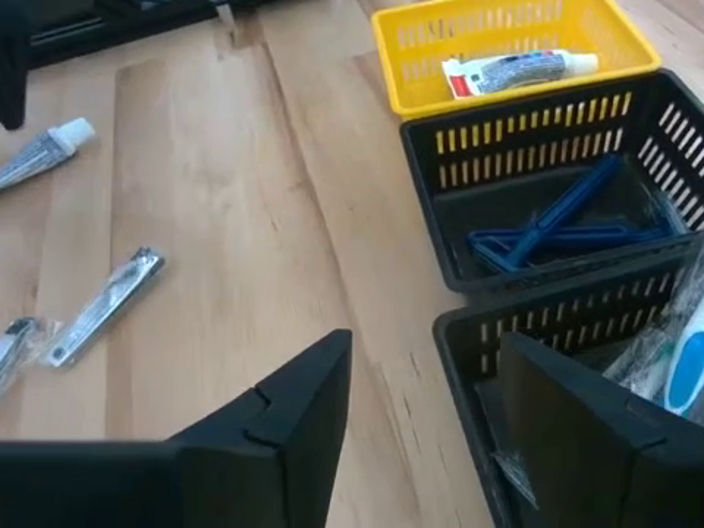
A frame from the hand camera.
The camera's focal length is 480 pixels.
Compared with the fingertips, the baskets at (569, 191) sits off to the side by 0.091 m right.
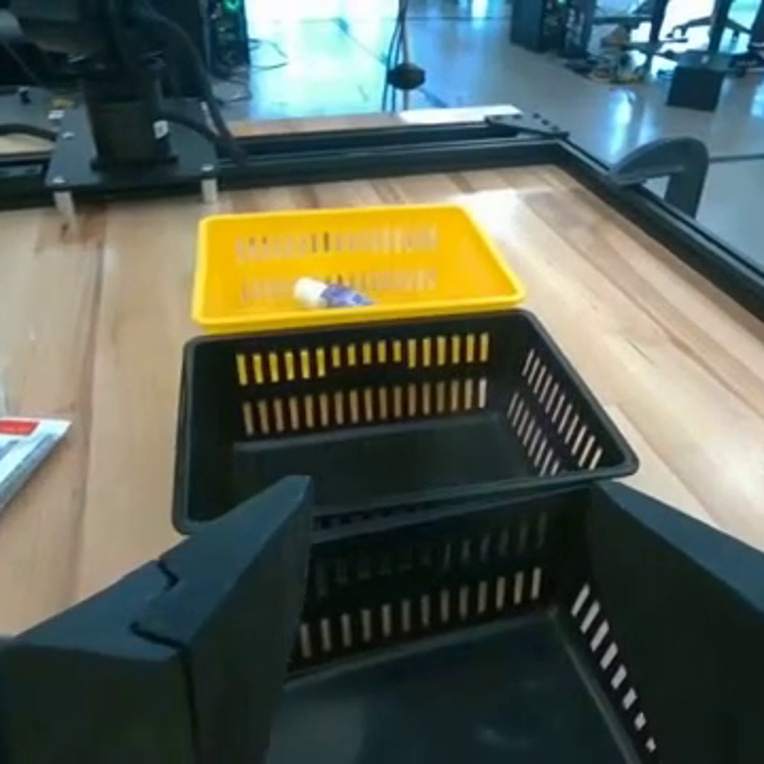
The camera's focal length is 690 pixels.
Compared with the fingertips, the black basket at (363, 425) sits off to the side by 0.028 m left.
